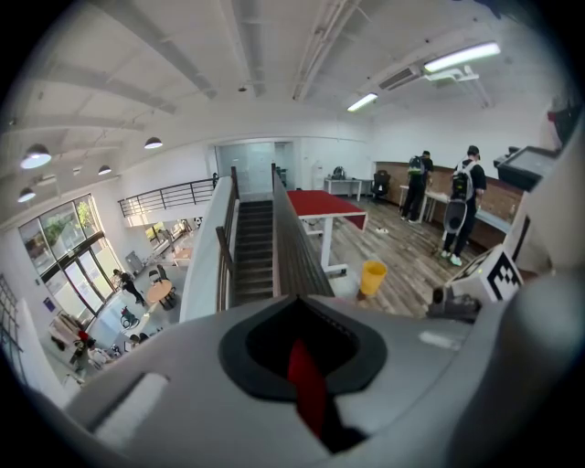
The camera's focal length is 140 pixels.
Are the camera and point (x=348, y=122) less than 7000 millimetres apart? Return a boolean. True
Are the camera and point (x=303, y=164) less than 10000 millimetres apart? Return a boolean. True
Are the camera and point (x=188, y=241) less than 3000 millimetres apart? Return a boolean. False
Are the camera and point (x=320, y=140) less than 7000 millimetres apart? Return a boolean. True
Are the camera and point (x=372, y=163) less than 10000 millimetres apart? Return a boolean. True
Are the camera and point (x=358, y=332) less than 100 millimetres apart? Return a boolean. True
